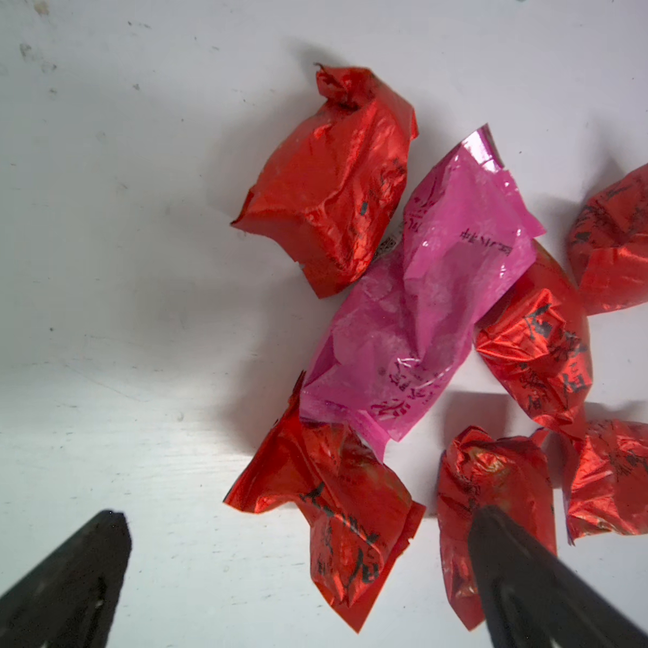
Should someone behind the camera, looking the same way, grab the red tea bag seen at x=644, y=228 with their left or right hand if they want to reach across their body? -> left
To push the red tea bag seen at x=644, y=228 off the farther of the photo's left and right edges, which side of it do I poke, right or left? -> right
